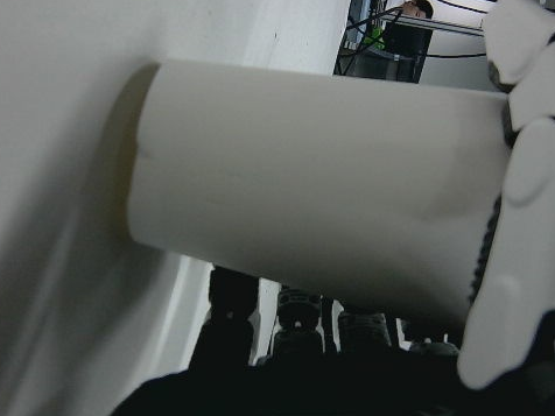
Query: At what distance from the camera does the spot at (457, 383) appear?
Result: 0.095 metres
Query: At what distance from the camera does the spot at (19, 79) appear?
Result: 0.098 metres
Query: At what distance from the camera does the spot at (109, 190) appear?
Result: 0.141 metres
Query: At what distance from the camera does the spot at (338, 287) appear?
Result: 0.127 metres
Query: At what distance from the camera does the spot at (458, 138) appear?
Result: 0.114 metres
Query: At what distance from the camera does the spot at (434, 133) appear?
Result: 0.115 metres
